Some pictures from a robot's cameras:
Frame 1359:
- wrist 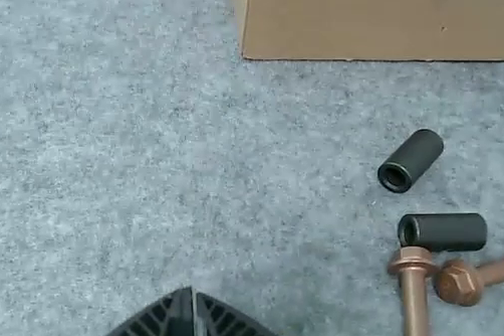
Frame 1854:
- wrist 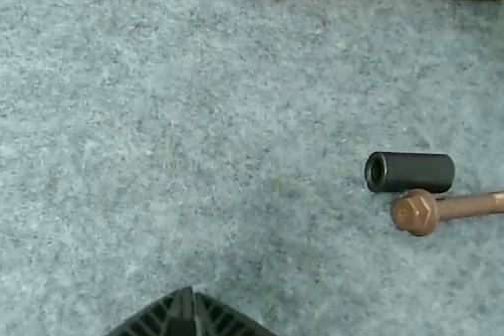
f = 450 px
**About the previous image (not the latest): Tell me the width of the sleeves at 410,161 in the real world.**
1.8 cm

